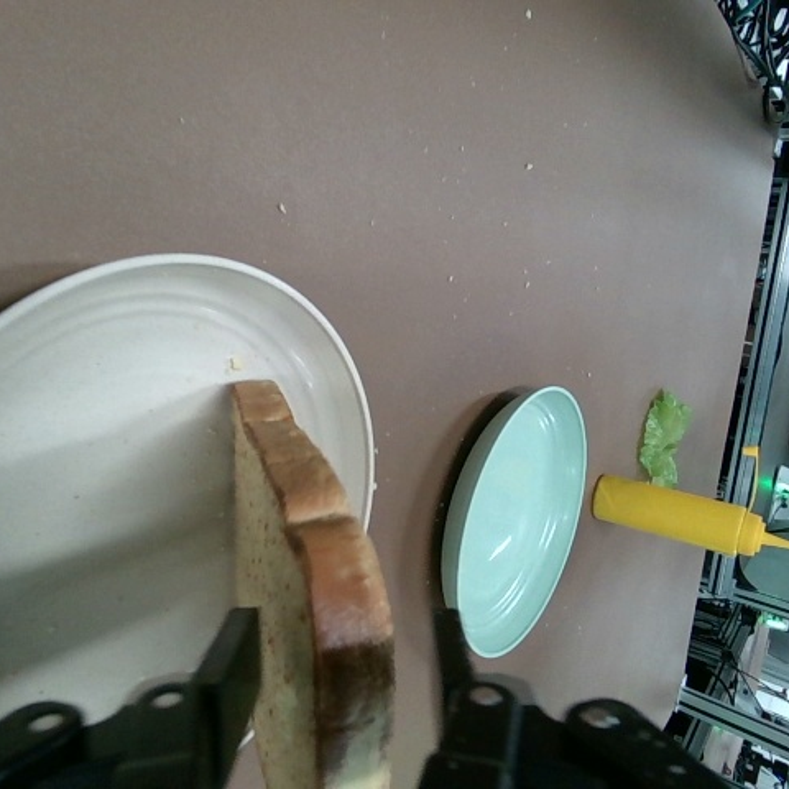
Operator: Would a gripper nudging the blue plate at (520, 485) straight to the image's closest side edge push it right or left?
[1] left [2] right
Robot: 2
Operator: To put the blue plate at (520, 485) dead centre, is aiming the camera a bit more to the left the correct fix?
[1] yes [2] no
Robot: 2
